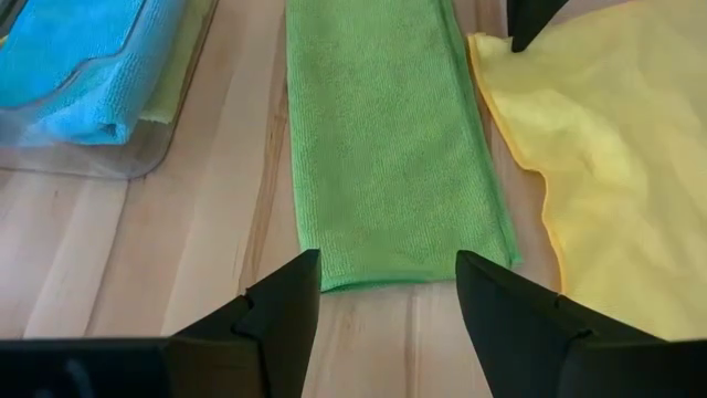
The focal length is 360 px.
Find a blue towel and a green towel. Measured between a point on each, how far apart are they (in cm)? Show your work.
Blue towel: pixel (84, 51), depth ~ 27.0 cm
Green towel: pixel (399, 200), depth ~ 26.6 cm
Difference across the image ~ 26.5 cm
Depth difference = 27.0 - 26.6 = 0.4 cm
Total distance = sqrt(difference across the image**2 + depth difference**2) = sqrt(26.5**2 + 0.4**2) = 26.5 cm
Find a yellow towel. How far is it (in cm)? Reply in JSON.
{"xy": [594, 97], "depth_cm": 29.2}
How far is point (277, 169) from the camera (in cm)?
27.4
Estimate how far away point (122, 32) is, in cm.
27.5
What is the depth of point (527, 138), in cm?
28.5
